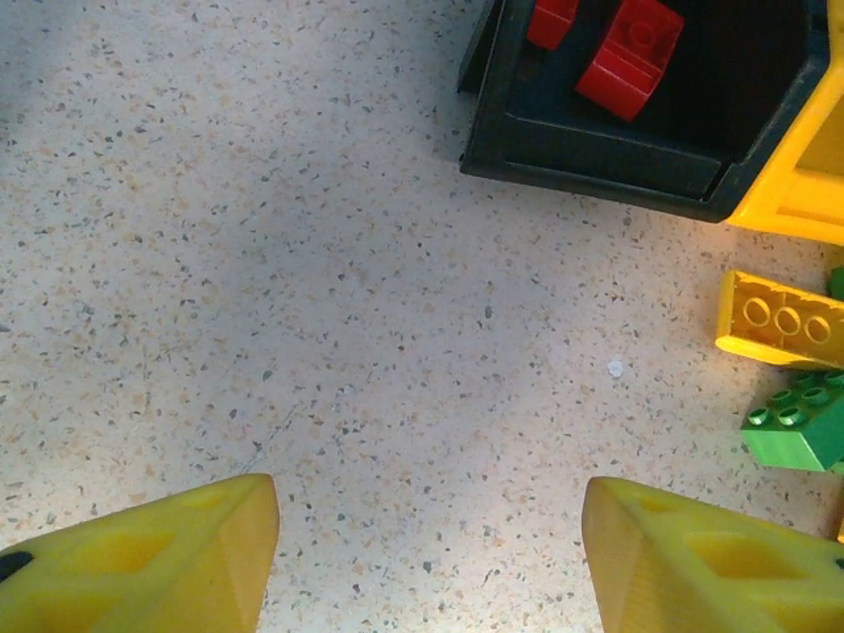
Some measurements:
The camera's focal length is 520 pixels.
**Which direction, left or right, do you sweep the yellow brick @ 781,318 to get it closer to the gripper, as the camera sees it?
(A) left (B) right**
(A)

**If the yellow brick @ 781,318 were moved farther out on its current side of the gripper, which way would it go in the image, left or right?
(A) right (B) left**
(A)

